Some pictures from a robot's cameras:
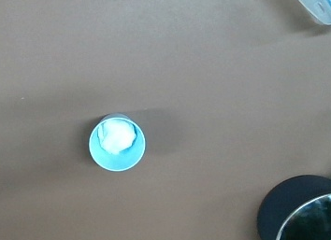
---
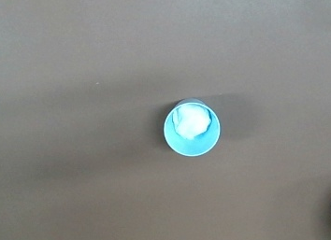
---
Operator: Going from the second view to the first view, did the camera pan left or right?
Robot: Right.
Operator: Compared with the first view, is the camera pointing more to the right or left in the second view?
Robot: Left.
